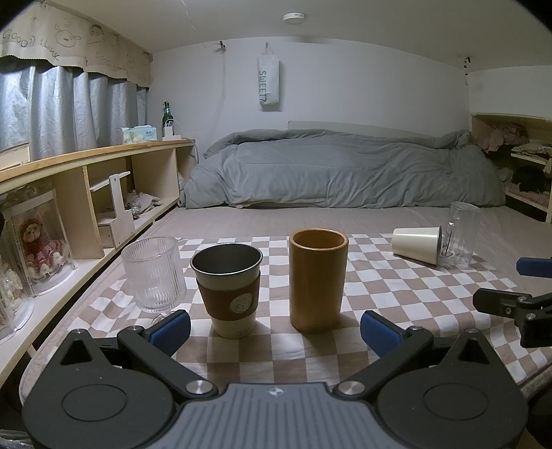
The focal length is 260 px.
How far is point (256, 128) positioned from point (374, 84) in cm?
80.4

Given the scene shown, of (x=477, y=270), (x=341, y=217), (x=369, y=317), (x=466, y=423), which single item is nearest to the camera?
(x=466, y=423)

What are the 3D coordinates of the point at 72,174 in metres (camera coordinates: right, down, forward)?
(-0.508, -0.193, 0.468)

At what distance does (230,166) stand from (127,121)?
0.655 meters

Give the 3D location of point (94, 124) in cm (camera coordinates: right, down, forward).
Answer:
(-81.6, -57.1, 82.8)

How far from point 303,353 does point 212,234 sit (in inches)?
24.63

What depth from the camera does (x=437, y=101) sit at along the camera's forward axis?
1.302m

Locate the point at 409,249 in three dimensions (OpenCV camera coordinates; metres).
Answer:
(0.274, -0.007, 0.486)

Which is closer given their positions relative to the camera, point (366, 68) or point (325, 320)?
point (325, 320)

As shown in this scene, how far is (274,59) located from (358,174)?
0.809m

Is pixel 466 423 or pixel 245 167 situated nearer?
pixel 466 423

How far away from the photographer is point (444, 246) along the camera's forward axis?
0.461 metres

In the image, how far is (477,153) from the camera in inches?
49.10

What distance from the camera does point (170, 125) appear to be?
4.241 ft

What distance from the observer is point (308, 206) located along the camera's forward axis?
1.164 metres

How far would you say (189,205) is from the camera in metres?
1.099

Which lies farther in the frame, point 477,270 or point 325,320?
point 477,270

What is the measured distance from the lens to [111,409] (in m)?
0.044

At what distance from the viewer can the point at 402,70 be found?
1229mm

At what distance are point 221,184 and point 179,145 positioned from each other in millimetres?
349

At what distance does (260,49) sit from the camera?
1182 millimetres

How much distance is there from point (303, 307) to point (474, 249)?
2.475ft

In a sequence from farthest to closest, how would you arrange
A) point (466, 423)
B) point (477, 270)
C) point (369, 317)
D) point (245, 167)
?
point (245, 167)
point (477, 270)
point (369, 317)
point (466, 423)
